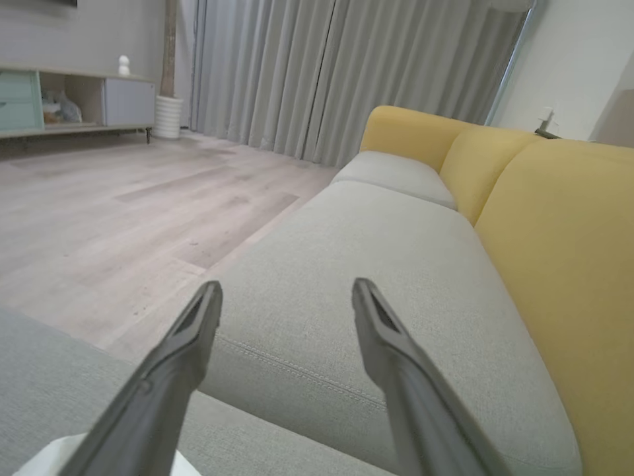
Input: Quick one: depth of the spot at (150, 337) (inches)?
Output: 30.7in.
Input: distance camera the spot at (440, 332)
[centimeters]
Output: 48.4cm.
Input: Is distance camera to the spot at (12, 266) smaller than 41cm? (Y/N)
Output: N.
